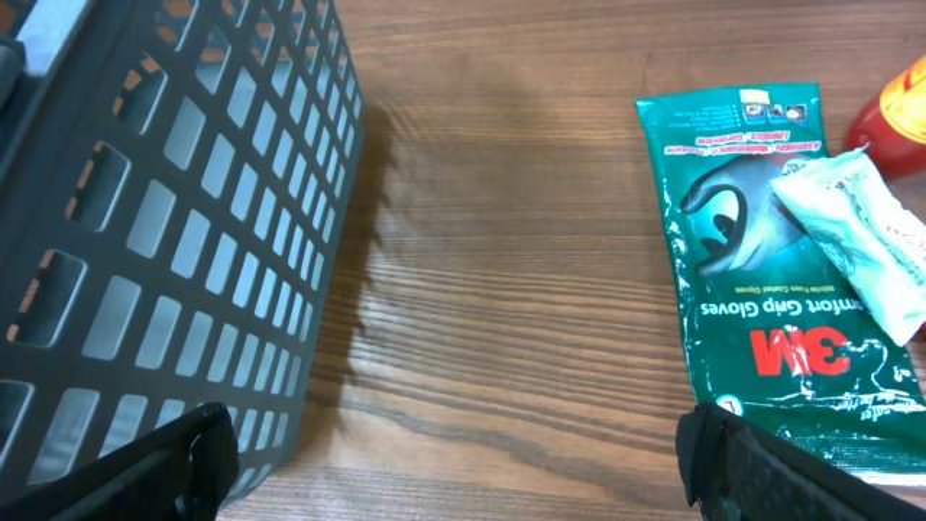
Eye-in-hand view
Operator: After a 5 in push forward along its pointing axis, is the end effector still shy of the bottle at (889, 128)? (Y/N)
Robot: Y
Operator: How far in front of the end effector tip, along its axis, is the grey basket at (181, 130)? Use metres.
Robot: Approximately 0.110 m.
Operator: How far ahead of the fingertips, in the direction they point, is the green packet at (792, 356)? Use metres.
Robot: Around 0.174 m to go.
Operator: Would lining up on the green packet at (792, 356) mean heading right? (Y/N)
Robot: Y
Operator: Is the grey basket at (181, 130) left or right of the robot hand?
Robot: Pretty sure it's left.
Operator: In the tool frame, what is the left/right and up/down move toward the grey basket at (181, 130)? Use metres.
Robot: It's 0.107 m left and 0.039 m up in the gripper's frame.
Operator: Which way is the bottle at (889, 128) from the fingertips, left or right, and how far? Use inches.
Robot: 11.3 in right or so.
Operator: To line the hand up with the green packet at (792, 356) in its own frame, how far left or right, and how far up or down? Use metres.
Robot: Shift 0.213 m right and 0.116 m down.
